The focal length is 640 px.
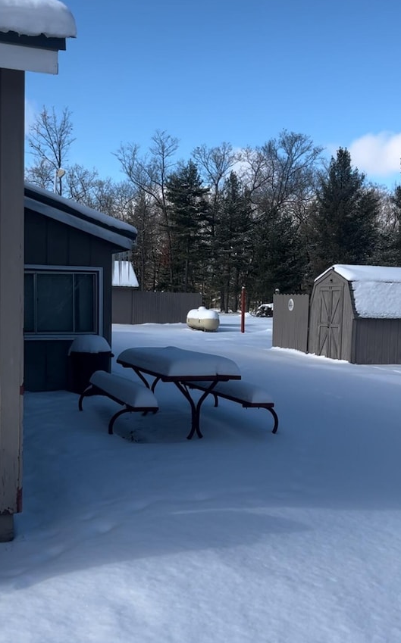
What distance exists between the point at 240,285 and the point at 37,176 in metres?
16.2

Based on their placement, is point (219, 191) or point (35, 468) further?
point (219, 191)

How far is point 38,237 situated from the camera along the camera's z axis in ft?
31.1

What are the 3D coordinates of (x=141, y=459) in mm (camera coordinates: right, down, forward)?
(-534, 1247, 5891)

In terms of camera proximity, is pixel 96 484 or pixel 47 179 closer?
pixel 96 484

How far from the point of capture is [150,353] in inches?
305

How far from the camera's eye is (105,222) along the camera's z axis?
9.69 meters

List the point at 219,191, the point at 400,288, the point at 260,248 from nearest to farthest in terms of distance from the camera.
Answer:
the point at 400,288
the point at 260,248
the point at 219,191

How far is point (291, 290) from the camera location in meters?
41.7

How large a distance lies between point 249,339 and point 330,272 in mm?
7398

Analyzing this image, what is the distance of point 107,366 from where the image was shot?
949 cm

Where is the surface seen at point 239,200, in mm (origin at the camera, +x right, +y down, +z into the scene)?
(2861, -8809, 46441)

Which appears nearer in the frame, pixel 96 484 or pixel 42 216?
pixel 96 484

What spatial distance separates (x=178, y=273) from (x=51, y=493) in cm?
4232

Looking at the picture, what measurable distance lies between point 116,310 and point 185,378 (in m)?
26.5

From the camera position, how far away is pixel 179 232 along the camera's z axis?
45.3 m

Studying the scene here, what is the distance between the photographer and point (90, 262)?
32.2 ft

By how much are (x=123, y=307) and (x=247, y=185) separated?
25.4m

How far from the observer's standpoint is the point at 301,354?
1824 cm

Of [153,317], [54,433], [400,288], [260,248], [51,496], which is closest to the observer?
[51,496]

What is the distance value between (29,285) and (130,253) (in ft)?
132

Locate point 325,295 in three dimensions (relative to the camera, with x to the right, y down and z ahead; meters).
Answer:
(3.37, -0.70, 17.28)

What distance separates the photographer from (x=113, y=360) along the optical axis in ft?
45.8
